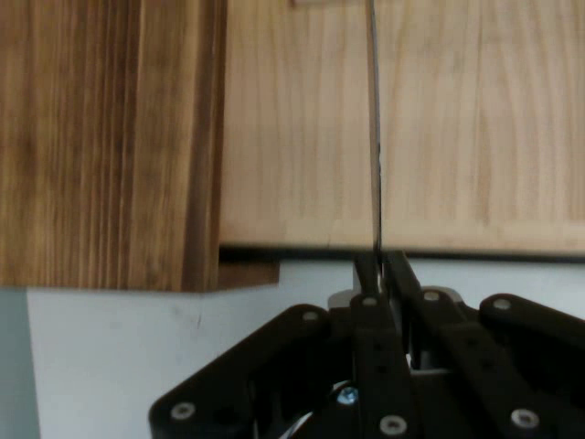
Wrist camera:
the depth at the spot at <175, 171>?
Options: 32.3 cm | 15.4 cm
32.3 cm
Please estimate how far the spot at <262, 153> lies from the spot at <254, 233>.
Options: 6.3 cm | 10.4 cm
6.3 cm
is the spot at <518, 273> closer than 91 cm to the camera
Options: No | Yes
Yes
